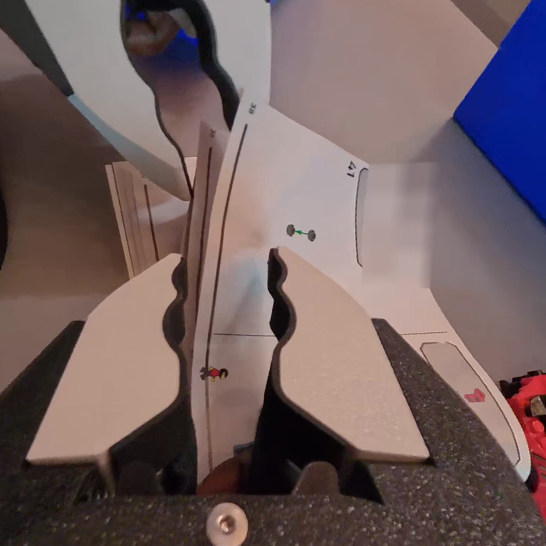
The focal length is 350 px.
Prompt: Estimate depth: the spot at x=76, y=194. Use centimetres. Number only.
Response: 16.8

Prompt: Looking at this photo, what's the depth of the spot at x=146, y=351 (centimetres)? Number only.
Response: 8.0

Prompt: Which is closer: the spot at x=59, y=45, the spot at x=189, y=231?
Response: spot at x=59, y=45

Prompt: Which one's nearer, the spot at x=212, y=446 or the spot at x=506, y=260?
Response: spot at x=212, y=446

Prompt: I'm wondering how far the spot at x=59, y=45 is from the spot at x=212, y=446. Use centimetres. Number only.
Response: 14.6

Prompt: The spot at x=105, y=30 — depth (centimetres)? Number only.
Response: 10.5

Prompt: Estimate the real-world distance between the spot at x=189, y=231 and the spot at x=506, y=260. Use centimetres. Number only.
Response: 19.8

